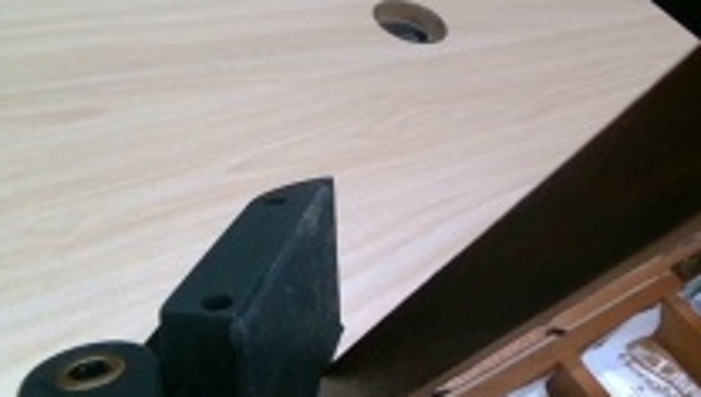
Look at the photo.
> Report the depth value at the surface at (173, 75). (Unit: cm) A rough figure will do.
39 cm
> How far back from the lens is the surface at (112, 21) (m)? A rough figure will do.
0.41 m
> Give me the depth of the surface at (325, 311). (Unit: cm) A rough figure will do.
10 cm
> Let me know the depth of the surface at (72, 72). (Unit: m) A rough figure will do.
0.37 m
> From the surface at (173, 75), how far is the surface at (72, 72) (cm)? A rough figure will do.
4 cm
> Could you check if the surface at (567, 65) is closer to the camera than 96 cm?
yes
